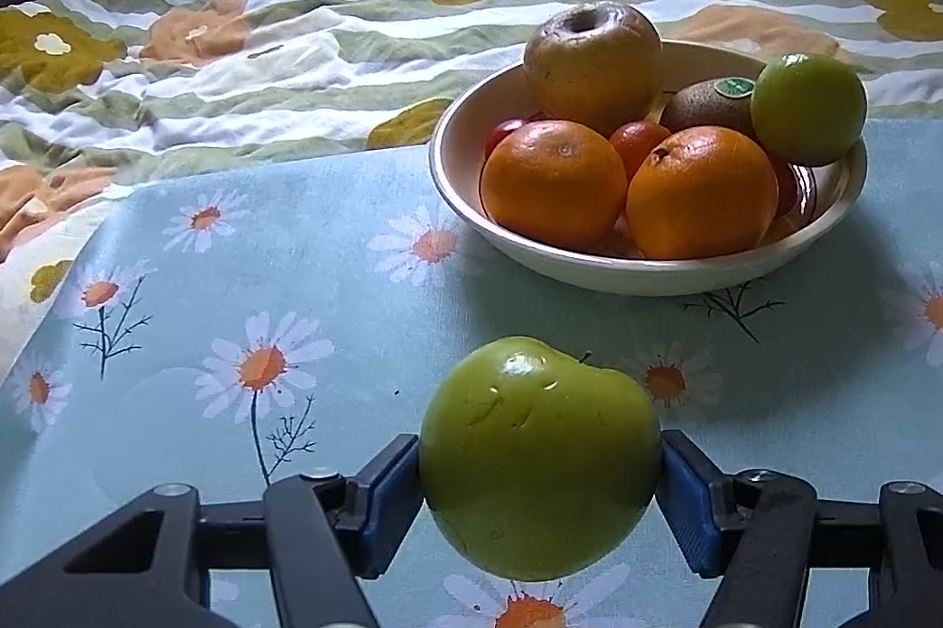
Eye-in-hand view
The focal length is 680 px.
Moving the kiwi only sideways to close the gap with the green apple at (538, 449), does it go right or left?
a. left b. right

a

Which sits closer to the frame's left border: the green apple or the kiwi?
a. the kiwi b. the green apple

b

